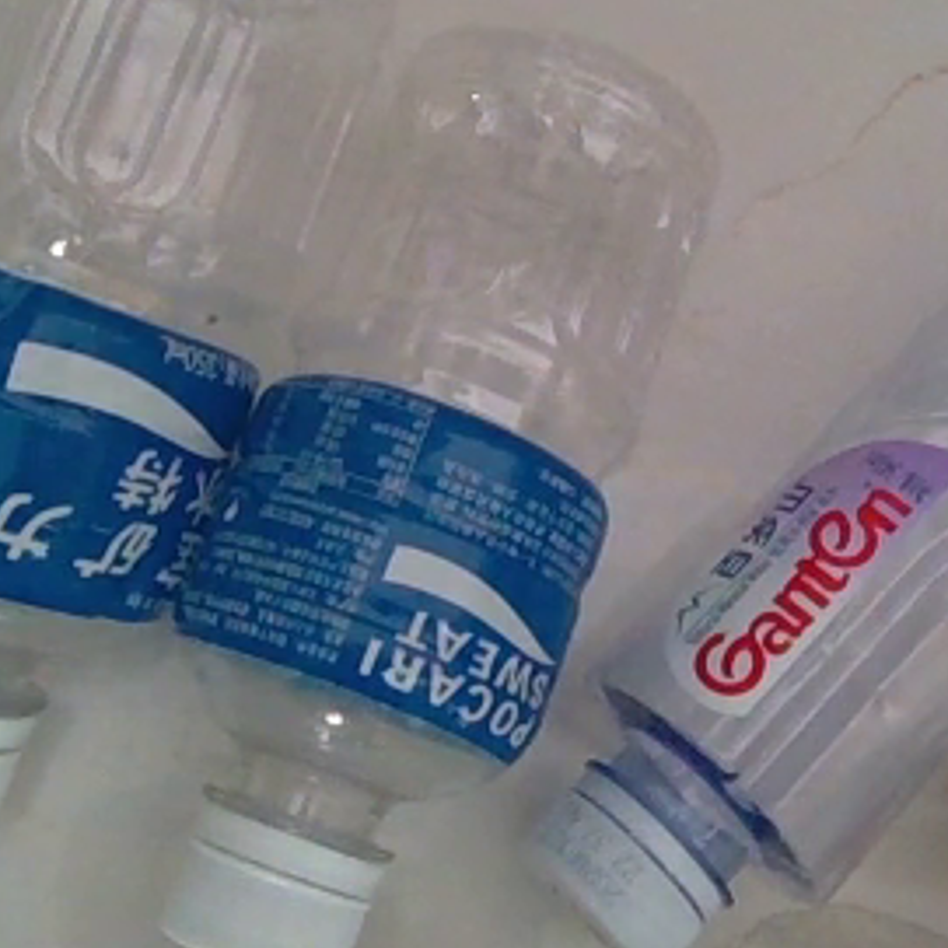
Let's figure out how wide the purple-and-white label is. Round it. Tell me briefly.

Roughly 2 cm.

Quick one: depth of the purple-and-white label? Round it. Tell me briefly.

I'd estimate 23 cm.

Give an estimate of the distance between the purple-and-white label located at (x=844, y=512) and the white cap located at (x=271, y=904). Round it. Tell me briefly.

Looks like 11 cm.

